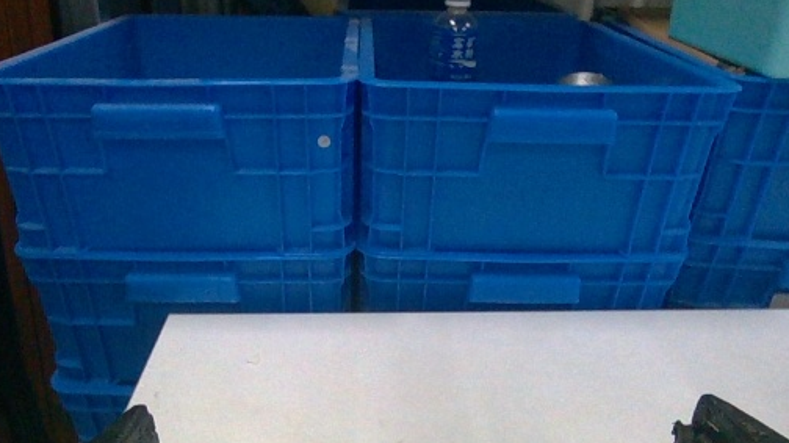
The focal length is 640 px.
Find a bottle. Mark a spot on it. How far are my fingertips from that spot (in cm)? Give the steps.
Where the fingertips would meet: at (422, 429), depth: about 10.0 cm
Bottle: at (453, 33), depth: about 79.0 cm
Ahead = object depth - fingertip depth = 79.0 - 10.0 = 69.0 cm
Right of the fingertips: about 9.9 cm
Down from the fingertips: about -33.9 cm
Distance = sqrt(ahead^2 + right^2 + down^2) = sqrt(69.0^2 + 9.9^2 + (-33.9)^2) = 77.5 cm
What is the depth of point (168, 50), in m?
0.871
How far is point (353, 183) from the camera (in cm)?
57.6
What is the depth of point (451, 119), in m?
0.520
